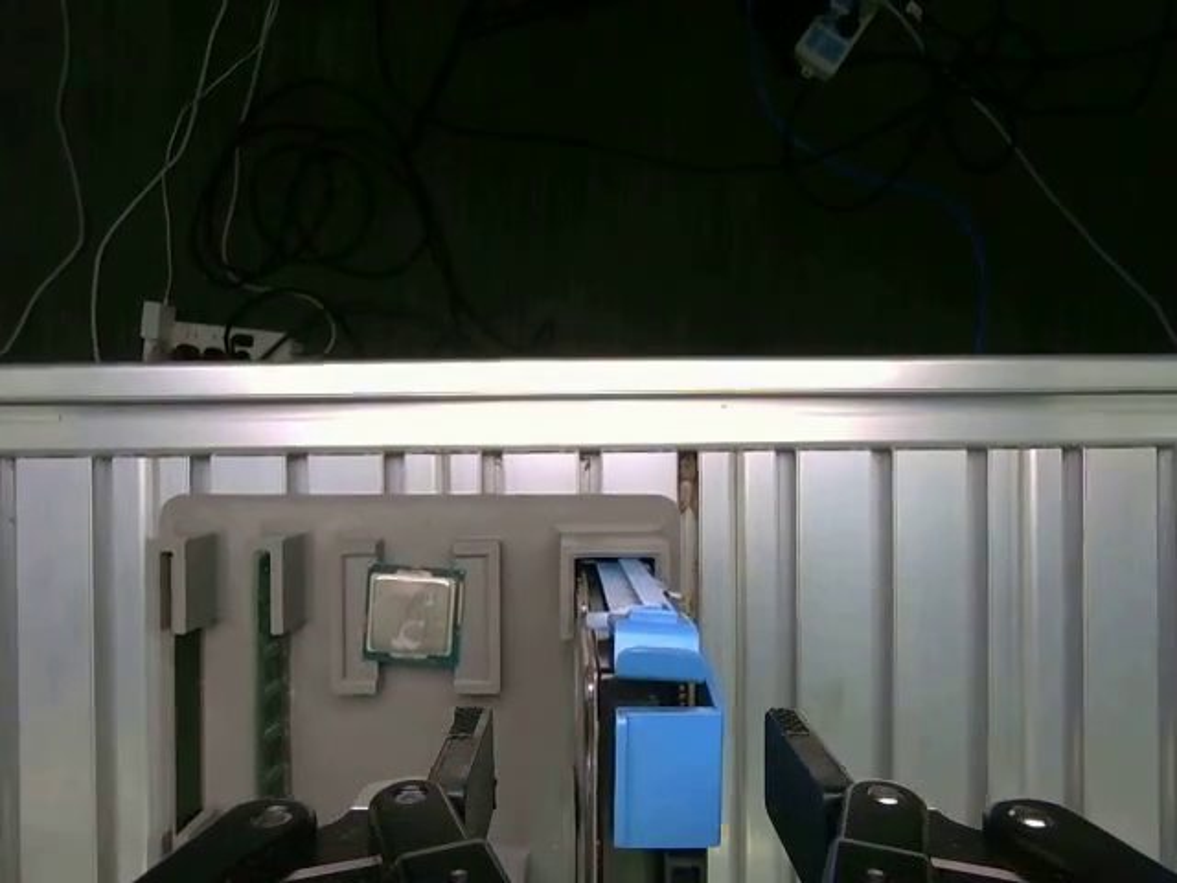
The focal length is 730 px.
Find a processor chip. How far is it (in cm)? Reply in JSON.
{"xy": [409, 613], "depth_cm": 27.6}
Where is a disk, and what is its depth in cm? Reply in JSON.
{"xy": [648, 709], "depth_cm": 14.0}
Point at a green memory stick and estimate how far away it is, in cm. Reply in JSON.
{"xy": [273, 690], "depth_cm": 27.0}
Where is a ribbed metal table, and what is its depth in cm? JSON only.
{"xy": [920, 571], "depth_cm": 29.8}
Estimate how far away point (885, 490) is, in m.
0.298
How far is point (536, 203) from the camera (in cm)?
111.6
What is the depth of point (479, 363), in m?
0.296
